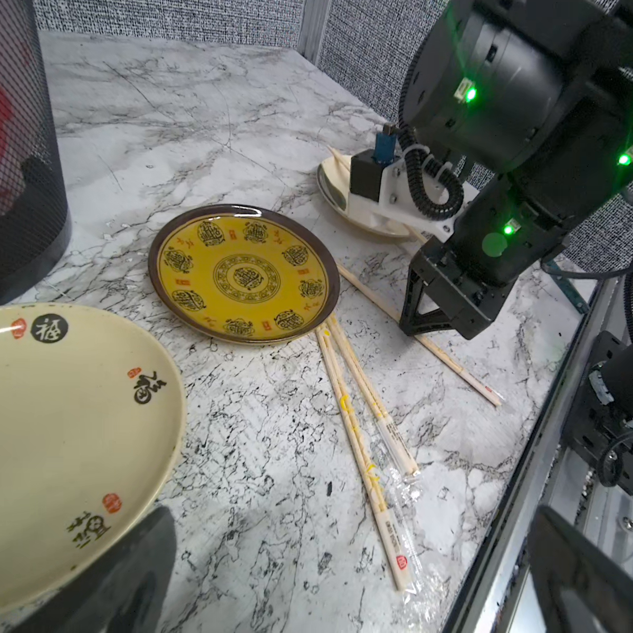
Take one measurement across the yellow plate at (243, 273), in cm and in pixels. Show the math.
Actual span ≈ 14.6 cm
Edges: (151, 249), (336, 299)
Span in the image = √((336 − 151)² + (299 − 249)²) = 192 px
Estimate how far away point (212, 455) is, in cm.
20.7
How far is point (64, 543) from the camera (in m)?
0.16
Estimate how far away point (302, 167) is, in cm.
43.7
